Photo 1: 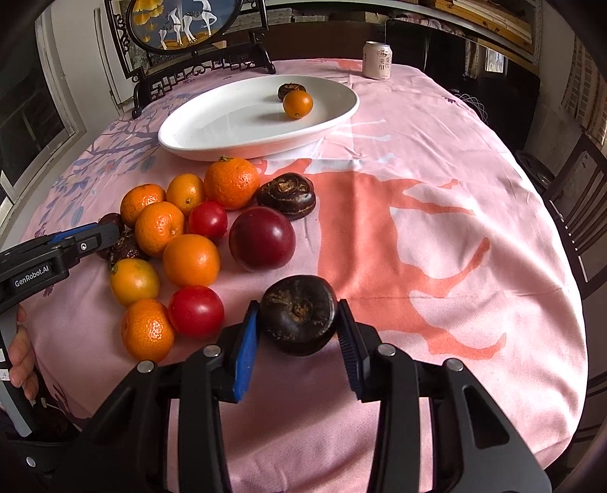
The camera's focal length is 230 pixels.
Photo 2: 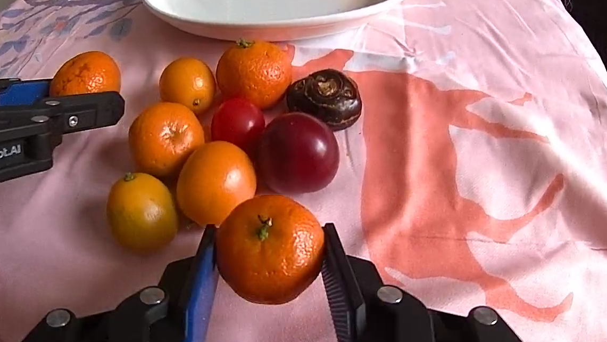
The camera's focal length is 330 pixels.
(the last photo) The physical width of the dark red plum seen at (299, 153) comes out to 40 mm.
